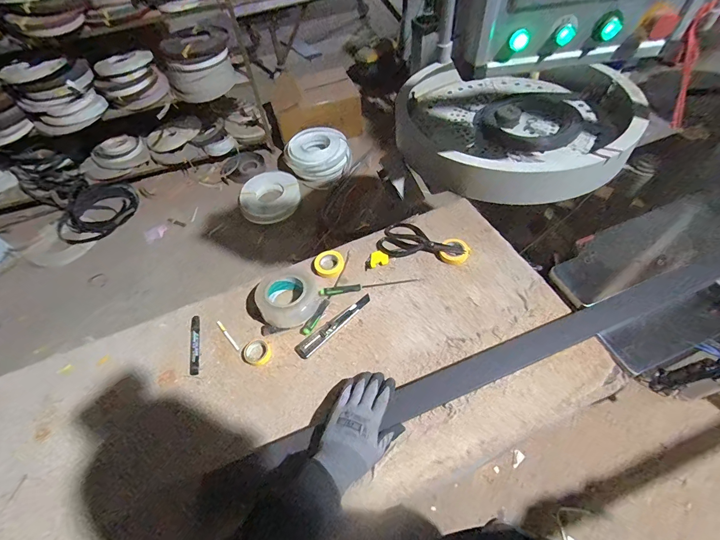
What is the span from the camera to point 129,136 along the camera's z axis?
7.398 feet

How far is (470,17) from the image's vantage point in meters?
0.534

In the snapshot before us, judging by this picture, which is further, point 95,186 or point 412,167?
point 95,186

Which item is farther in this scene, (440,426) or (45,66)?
(45,66)

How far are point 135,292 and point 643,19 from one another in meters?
2.189

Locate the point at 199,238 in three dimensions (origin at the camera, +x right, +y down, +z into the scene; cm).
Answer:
(-91.9, -17.8, 194.2)

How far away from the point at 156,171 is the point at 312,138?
3.713 ft

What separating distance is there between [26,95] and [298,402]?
7.826 ft

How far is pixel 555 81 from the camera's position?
1.233 m

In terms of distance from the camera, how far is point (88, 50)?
1787mm

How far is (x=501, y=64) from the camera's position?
593 millimetres

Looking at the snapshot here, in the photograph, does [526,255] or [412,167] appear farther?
[526,255]

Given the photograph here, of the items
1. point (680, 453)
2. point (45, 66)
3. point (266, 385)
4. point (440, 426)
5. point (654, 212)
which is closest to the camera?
point (440, 426)

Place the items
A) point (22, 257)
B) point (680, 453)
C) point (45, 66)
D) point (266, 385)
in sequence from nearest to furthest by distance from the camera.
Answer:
point (266, 385)
point (680, 453)
point (45, 66)
point (22, 257)

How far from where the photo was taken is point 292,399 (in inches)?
24.49

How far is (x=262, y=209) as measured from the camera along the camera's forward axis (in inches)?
84.96

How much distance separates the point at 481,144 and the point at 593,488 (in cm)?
138.1

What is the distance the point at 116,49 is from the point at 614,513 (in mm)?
3126

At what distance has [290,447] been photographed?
1.790 ft

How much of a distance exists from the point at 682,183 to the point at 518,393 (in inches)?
37.86

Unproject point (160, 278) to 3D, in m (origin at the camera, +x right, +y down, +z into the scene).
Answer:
(-1.089, 0.044, 1.854)

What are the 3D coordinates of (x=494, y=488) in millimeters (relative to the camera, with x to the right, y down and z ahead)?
(528, 853, 1330)

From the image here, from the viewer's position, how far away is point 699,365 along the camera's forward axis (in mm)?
799
